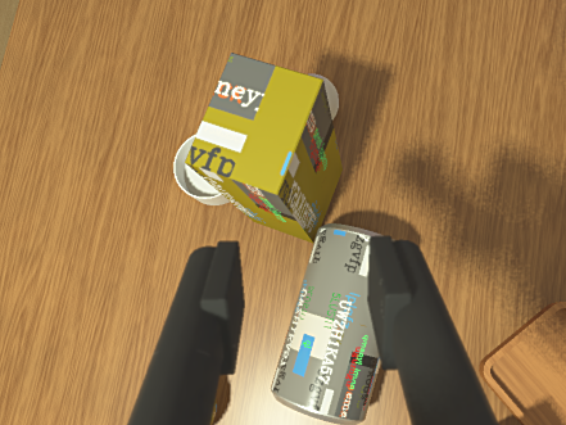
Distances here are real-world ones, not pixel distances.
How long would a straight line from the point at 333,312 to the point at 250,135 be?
roughly 128 millimetres
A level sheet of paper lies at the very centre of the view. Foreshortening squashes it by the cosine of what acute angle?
roughly 16°
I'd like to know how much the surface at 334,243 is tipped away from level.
roughly 30°
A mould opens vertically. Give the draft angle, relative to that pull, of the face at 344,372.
roughly 66°
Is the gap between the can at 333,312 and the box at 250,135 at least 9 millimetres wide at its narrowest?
nope
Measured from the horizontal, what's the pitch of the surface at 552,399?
roughly 0°
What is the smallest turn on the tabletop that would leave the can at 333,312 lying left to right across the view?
roughly 73°
